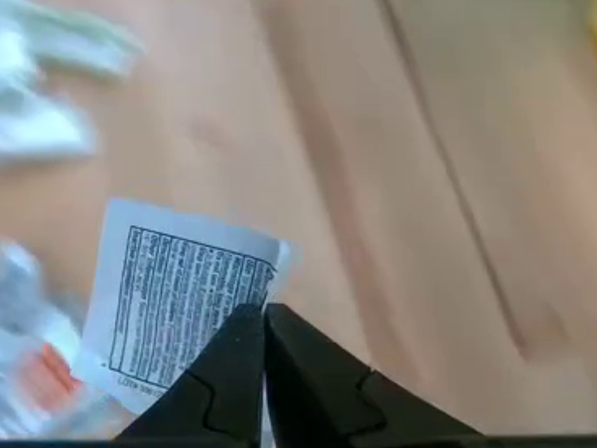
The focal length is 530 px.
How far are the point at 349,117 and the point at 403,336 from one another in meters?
0.079

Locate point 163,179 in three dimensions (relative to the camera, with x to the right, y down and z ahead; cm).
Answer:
(-5.1, -1.7, 19.2)

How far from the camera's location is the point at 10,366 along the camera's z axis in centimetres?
16.6

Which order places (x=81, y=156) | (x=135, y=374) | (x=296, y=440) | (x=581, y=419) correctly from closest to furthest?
(x=296, y=440) → (x=135, y=374) → (x=581, y=419) → (x=81, y=156)

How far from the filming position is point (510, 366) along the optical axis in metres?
0.176

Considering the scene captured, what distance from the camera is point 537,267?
183 mm

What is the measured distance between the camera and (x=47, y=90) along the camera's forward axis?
20.0 cm

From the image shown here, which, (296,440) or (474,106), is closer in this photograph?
(296,440)

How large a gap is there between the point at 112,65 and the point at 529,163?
155 mm

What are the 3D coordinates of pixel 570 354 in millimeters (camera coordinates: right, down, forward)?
(84, 41, 177)

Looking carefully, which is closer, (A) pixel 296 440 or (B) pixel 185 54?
(A) pixel 296 440

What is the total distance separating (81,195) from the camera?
0.192 metres

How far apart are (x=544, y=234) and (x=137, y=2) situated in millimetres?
175

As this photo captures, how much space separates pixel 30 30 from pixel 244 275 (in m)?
0.160

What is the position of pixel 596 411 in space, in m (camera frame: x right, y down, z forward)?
(0.090, 0.058, 0.173)

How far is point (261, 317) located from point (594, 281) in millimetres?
131

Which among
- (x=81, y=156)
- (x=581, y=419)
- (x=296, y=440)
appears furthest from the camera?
(x=81, y=156)

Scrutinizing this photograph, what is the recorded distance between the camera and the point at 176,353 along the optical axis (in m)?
0.108

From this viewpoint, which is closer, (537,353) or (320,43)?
(537,353)

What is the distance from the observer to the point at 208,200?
19.0cm

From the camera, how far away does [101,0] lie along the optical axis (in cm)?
21.0

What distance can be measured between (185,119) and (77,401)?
4.28 inches

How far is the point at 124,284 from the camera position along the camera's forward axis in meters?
0.111
